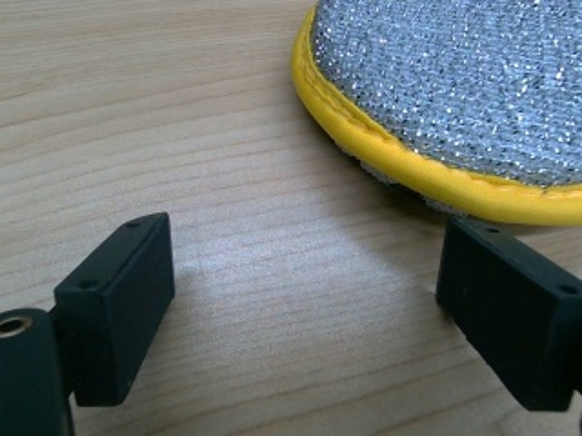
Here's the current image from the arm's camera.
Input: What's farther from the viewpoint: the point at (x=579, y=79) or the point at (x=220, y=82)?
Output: The more distant is the point at (x=220, y=82).
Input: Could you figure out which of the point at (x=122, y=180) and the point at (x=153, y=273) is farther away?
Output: The point at (x=122, y=180) is deeper.
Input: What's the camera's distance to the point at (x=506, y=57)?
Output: Estimated at 11.9 centimeters.
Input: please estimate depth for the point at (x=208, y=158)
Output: That's 12.5 centimeters.
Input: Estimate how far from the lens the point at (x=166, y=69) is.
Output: Estimated at 14.3 centimeters.
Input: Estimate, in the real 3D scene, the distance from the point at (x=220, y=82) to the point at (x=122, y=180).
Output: approx 5.1 centimeters
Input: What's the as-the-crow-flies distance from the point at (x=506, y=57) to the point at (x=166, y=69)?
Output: About 11.2 centimeters, straight-line.
